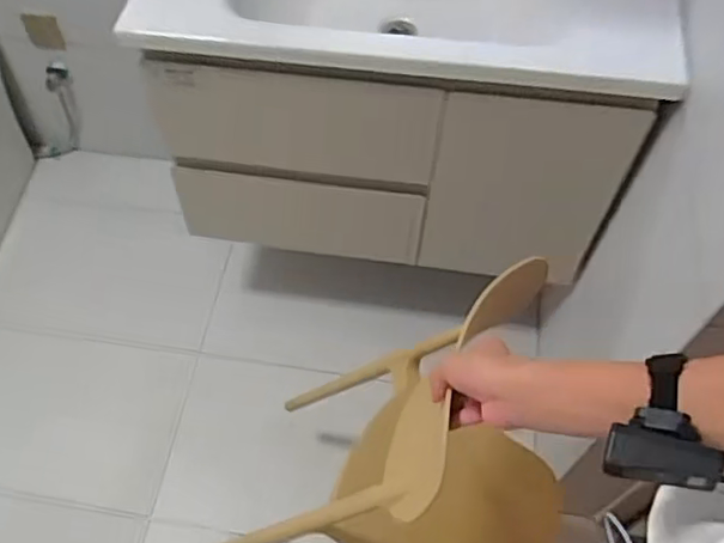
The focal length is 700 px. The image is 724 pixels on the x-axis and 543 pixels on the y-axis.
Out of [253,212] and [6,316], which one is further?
[6,316]

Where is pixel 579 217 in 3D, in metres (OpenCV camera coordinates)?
(0.351, -0.084, 1.194)

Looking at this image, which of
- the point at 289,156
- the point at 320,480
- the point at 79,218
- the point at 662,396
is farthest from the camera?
the point at 79,218

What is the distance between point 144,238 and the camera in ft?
5.726

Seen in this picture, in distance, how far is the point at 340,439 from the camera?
1.495 metres

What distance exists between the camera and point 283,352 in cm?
155.0

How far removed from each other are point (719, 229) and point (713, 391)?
2.324 ft

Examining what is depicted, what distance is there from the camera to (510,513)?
3.476ft

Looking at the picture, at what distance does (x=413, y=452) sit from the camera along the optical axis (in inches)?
28.43

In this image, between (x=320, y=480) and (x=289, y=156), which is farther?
(x=320, y=480)

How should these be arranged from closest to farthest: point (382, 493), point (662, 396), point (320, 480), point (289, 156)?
point (662, 396) → point (382, 493) → point (289, 156) → point (320, 480)

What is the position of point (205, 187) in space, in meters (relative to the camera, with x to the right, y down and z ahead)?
(-0.292, -0.151, 1.267)

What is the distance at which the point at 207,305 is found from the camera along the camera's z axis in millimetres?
1584

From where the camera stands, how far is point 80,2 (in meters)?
1.495

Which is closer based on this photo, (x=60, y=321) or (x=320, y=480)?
(x=320, y=480)

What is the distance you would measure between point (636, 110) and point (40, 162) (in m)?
1.553

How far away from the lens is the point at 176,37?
3.280 ft

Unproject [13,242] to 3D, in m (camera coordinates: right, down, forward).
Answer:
(-0.893, -0.072, 1.714)

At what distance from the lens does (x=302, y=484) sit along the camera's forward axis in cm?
143.3

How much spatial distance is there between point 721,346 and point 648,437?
0.387m

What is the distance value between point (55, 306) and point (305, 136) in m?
0.890

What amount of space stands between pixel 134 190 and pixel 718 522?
5.350 ft

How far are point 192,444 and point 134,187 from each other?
753mm
